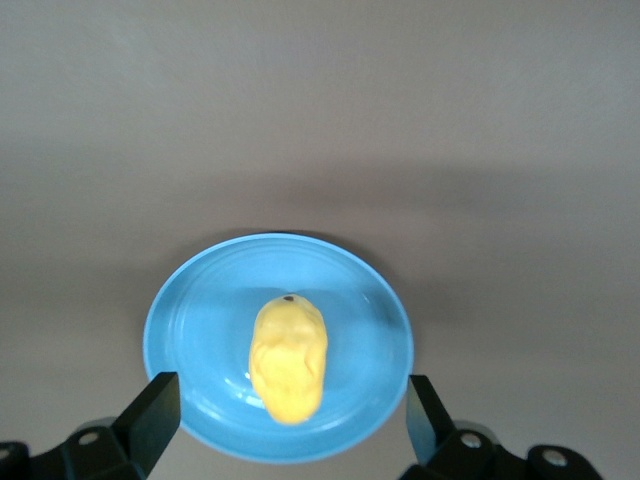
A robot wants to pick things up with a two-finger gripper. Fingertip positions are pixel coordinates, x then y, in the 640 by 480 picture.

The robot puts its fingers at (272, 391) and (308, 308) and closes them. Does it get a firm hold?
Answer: No

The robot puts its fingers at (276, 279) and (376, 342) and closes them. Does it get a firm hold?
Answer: No

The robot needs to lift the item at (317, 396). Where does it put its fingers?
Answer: [[238, 348], [340, 354]]

